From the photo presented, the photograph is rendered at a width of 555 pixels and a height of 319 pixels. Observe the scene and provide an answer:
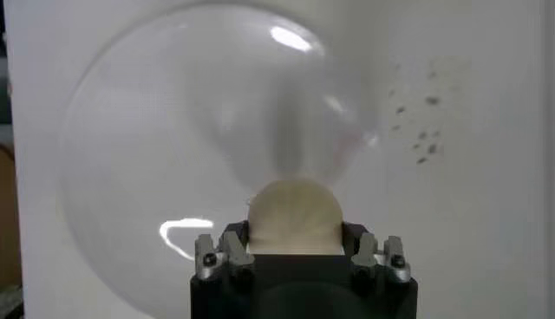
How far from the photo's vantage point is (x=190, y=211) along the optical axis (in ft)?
0.94

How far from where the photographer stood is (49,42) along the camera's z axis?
0.27 meters

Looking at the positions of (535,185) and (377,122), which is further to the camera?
(535,185)

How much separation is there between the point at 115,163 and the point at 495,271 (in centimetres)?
43.1

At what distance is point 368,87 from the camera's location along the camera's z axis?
0.29m

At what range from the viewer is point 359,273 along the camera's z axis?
150 millimetres

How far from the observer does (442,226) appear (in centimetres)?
31.7

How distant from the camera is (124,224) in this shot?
276 millimetres

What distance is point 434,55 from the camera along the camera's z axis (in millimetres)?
304

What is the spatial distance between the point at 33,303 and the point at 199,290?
0.847ft

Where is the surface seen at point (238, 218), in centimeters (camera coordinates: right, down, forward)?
(-4.4, 5.9, 29.1)

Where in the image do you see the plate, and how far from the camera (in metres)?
(174, 155), 0.281 metres

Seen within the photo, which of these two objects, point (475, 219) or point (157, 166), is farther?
point (475, 219)

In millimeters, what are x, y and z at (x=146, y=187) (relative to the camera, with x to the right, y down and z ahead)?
(-133, 27, 279)

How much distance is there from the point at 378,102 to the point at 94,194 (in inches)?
11.58

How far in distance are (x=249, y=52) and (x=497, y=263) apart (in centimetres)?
36.4

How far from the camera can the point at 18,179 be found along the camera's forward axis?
0.886 feet

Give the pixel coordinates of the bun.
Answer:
(293, 217)

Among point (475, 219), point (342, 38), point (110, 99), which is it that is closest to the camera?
point (110, 99)
